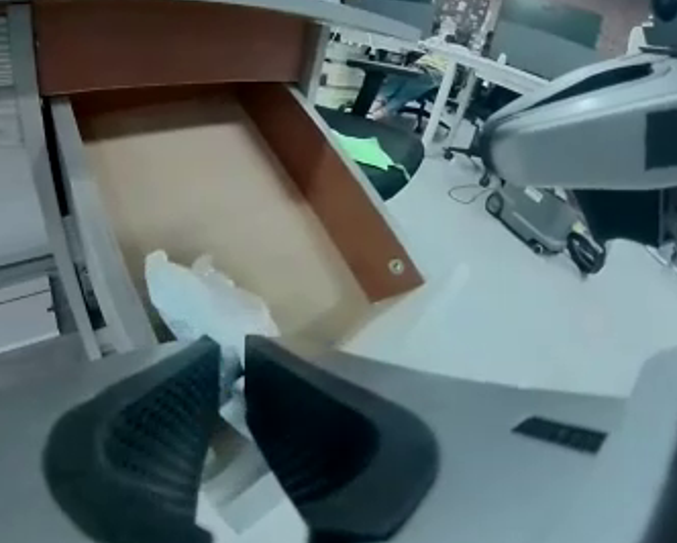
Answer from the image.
Let me check the distance from point [119, 182] to point [331, 54]. Answer in inches. No need to be exact.
108in.
Let me check the distance from point [294, 354] to point [325, 274]. Answer in inches. No need to be exact.
6in.
Let me check the distance from point [125, 11] to point [288, 205]. Answer in inches. No need to be exact.
7in.
Now determine: point [119, 182] or point [253, 201], which is farther from the camera?
Point [253, 201].
